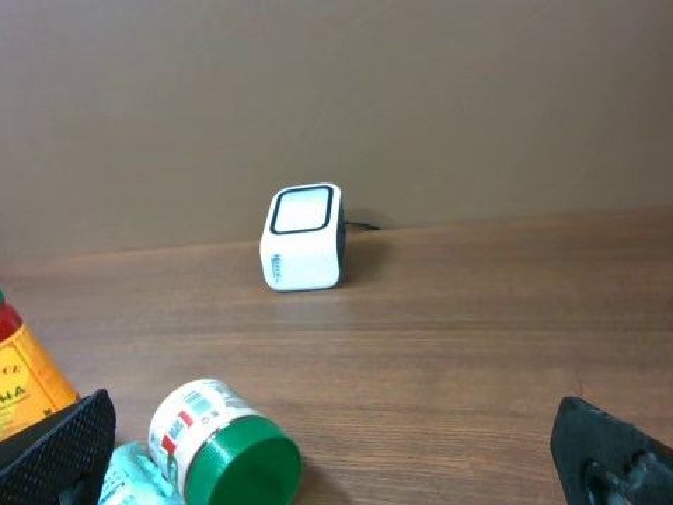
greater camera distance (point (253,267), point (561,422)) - point (253,267)
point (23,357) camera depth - 11.6 inches
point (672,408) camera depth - 11.5 inches
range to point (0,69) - 25.0 inches
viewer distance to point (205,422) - 10.4 inches
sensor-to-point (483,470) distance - 11.0 inches
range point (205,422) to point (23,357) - 5.4 inches
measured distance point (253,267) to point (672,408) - 17.9 inches
